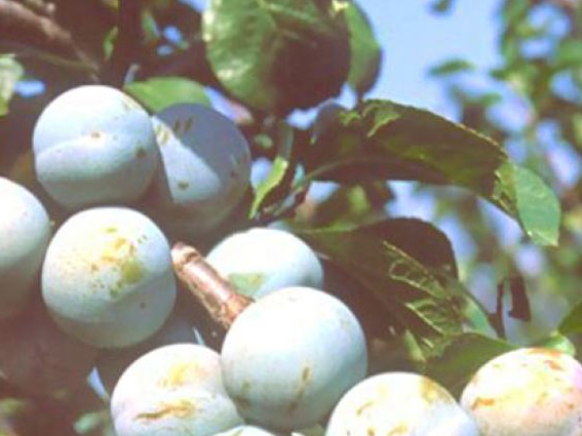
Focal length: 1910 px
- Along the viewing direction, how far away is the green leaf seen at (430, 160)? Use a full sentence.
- The green leaf seen at (430, 160) sits 554 mm from the camera.
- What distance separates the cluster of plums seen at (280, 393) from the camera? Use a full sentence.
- Relative to the camera, the cluster of plums seen at (280, 393) sits at a depth of 497 mm.
